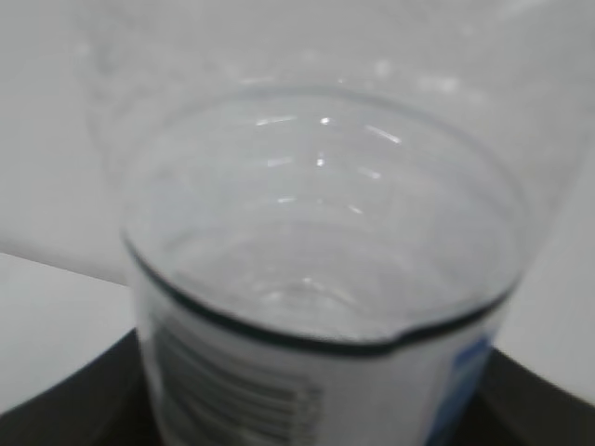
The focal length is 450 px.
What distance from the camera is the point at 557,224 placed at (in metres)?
0.346

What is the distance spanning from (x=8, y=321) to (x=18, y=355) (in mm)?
44

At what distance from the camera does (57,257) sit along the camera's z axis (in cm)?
48.5

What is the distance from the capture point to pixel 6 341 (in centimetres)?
38.0

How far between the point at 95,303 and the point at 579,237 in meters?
0.416

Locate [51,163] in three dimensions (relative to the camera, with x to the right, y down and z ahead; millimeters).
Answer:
(-231, -40, 428)

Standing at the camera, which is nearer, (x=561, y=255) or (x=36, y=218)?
(x=561, y=255)

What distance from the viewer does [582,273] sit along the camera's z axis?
1.175ft

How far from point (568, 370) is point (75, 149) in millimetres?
476

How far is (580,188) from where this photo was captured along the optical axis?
33.0 centimetres

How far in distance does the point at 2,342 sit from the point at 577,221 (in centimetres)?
46.4

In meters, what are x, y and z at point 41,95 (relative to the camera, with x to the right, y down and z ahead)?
(-0.222, -0.096, 0.395)

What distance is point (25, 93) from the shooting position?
0.398m

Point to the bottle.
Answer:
(315, 280)

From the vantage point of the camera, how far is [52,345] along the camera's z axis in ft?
1.254

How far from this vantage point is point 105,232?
45.5 cm
